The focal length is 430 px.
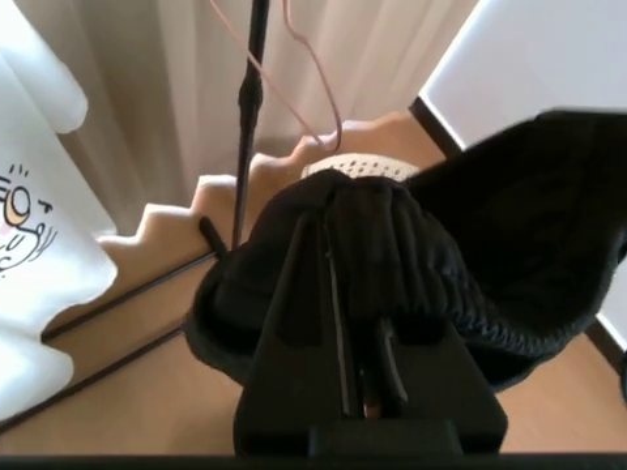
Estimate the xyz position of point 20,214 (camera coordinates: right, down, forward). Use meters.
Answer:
(-0.403, -0.028, 0.581)

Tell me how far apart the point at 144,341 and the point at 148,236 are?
1.047ft

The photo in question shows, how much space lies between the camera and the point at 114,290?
1.23 metres

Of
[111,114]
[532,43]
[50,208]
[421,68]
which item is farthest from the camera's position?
[421,68]

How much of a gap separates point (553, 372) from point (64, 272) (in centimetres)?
142.5

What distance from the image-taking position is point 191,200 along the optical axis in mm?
1354

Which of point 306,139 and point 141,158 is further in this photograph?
point 306,139

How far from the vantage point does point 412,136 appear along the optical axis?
1716 mm

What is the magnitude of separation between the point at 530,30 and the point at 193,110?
0.97 meters

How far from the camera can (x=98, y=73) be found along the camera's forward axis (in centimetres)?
78.9

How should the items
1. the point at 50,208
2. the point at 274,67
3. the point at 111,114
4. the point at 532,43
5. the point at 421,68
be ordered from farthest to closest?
the point at 421,68, the point at 532,43, the point at 274,67, the point at 111,114, the point at 50,208

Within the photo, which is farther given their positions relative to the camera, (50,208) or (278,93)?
(278,93)

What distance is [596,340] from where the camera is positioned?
4.698 ft

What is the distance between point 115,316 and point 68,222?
1.899 ft

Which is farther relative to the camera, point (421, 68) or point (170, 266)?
point (421, 68)

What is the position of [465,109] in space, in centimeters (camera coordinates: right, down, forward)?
(54.2, -45.2, 153.6)

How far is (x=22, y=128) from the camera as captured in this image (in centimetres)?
56.9

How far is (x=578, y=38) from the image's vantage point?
1.13m

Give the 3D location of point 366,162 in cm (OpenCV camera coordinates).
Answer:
(15.0, -20.9, 123.9)

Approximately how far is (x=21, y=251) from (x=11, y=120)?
18.6 cm

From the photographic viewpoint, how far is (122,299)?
47.64 inches

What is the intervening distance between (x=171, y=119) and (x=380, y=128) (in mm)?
938

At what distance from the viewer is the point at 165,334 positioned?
3.936 feet
